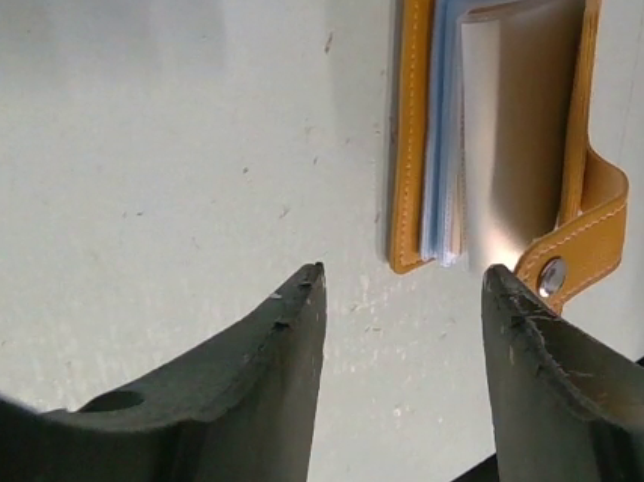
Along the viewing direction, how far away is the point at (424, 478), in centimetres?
30.1
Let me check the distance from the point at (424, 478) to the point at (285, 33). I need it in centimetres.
21.6
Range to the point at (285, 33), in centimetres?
17.2
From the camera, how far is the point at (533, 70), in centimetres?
20.4
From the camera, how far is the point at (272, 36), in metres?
0.170
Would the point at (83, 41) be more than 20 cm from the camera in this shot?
No
